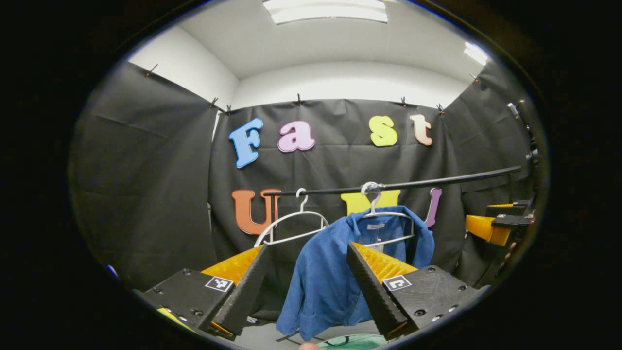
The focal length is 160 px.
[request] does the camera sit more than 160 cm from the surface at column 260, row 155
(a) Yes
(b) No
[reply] (b) No
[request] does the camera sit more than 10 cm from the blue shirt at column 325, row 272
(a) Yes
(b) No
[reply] (a) Yes
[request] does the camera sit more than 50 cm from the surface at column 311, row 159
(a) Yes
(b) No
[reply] (a) Yes
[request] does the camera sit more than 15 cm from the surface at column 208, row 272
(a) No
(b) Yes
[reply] (a) No
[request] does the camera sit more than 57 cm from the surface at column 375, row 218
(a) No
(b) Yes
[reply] (a) No
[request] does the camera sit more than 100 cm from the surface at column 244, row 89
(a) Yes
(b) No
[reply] (a) Yes
